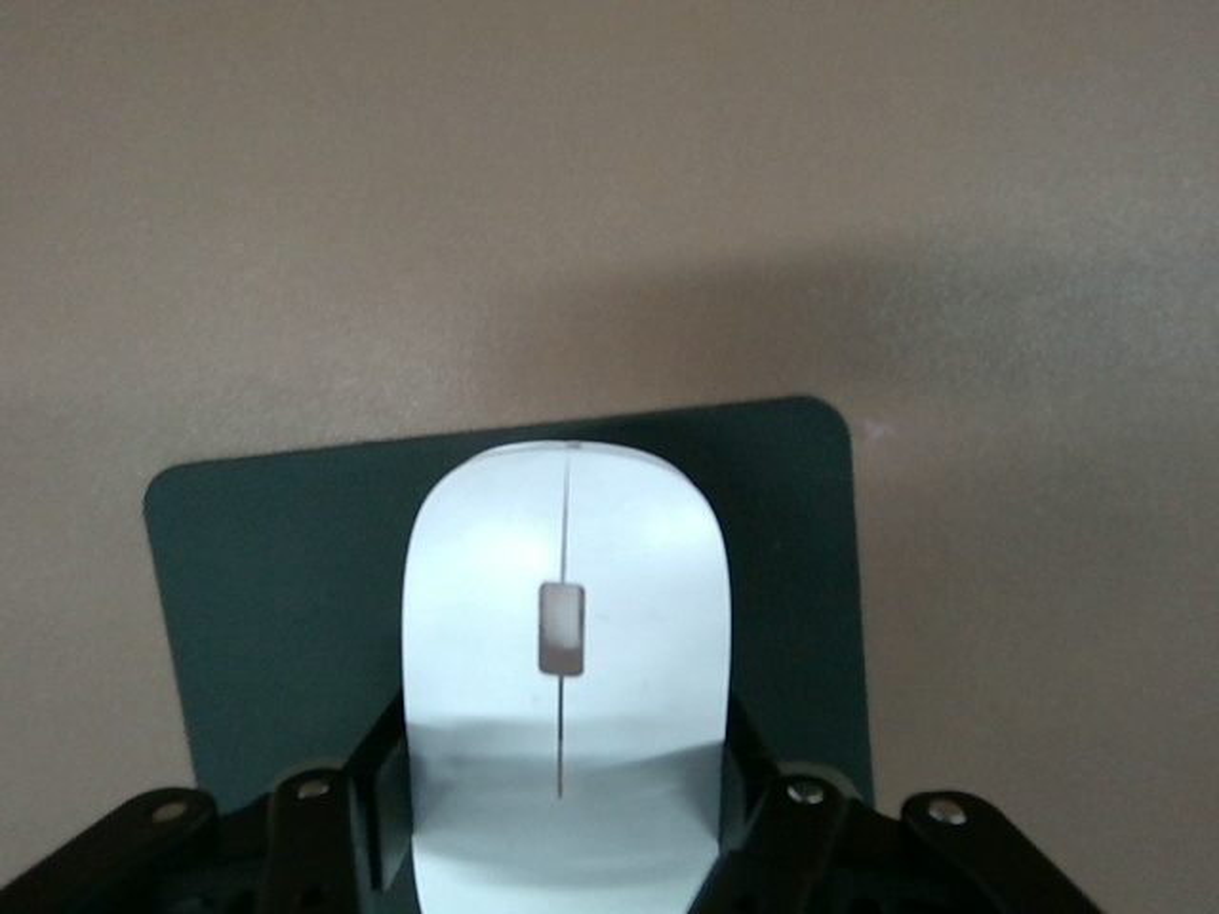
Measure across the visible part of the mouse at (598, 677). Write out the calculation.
Actual size ≈ 5.4 cm
Edges: (404, 677), (728, 677)
Size in the image = 728 - 404 = 324 px
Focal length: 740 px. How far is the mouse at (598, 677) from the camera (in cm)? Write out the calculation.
Distance from the camera = focal length · actual size / size in the image = 740 · 5.4 / 324 = 12.3 cm
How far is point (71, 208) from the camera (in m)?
0.165
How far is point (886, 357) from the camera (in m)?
0.164
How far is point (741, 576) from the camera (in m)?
0.169
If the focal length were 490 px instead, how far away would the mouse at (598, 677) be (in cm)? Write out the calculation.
Distance from the camera = focal length · actual size / size in the image = 490 · 5.4 / 324 = 8.2 cm
